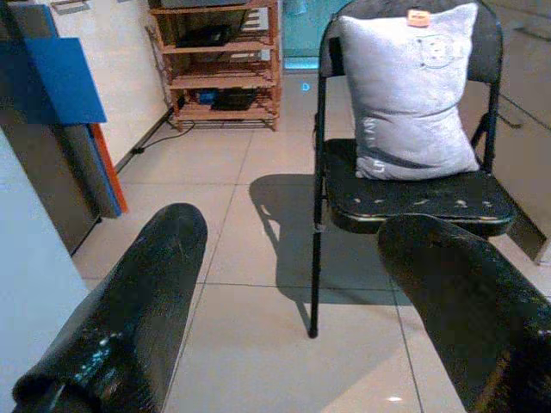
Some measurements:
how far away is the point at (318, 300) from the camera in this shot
Approximately 939 mm
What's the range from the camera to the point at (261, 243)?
Approximately 1117 mm
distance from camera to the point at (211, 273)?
Approximately 1026 mm
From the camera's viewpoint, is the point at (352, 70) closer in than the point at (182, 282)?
No
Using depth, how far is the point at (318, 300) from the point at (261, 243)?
Approximately 275 mm
